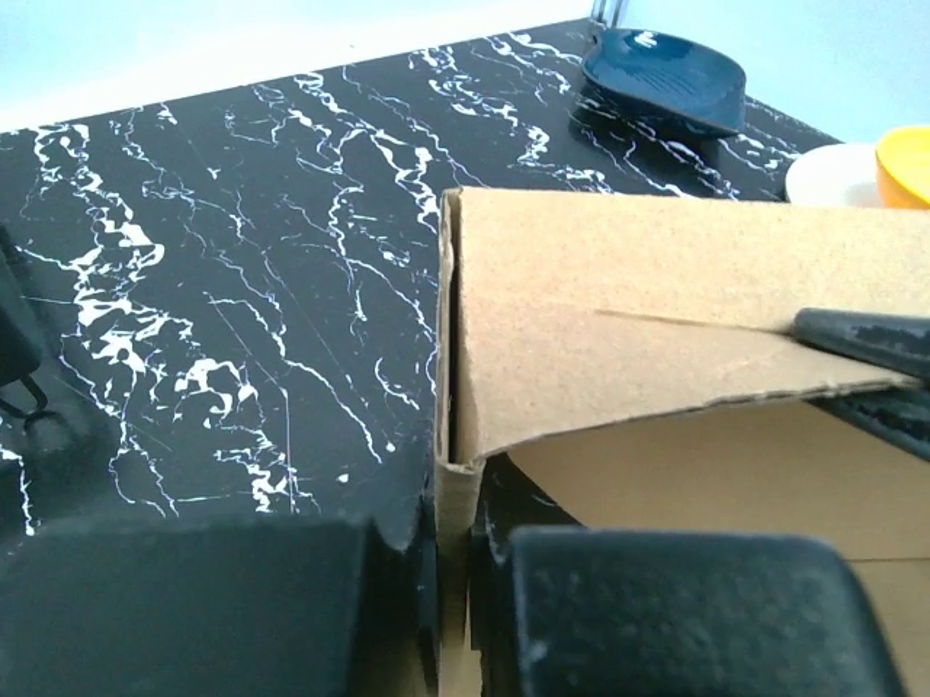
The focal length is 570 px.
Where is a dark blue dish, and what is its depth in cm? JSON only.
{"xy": [673, 83], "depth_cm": 51.8}
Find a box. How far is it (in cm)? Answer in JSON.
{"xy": [621, 355], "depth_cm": 7.9}
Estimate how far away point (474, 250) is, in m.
0.09
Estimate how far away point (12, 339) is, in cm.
24.4
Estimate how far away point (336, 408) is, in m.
0.29
